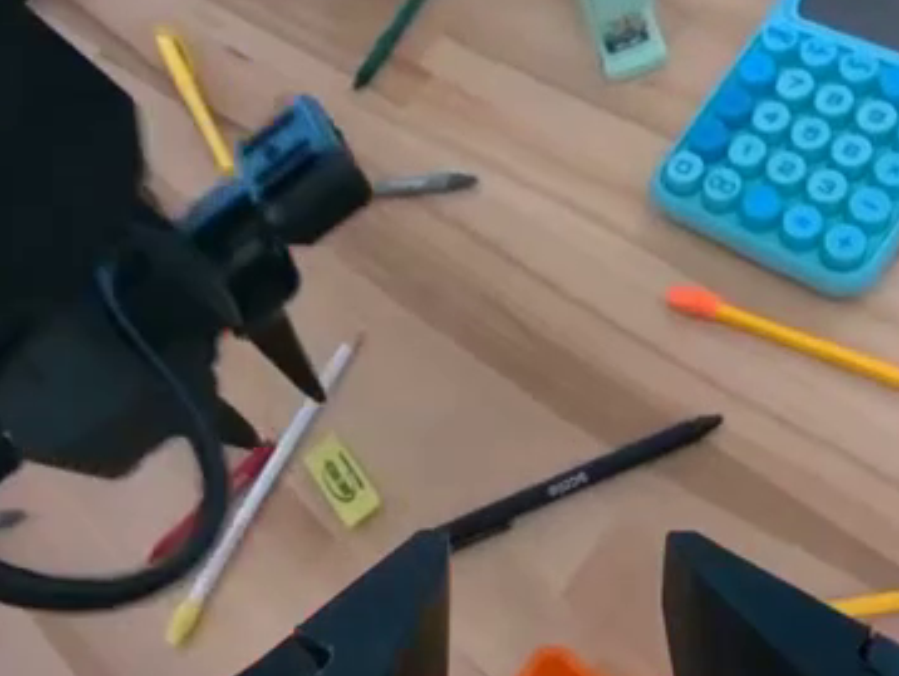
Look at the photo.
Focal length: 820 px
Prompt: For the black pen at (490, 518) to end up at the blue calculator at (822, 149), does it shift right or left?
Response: Right

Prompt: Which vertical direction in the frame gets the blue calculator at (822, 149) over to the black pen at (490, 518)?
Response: Down

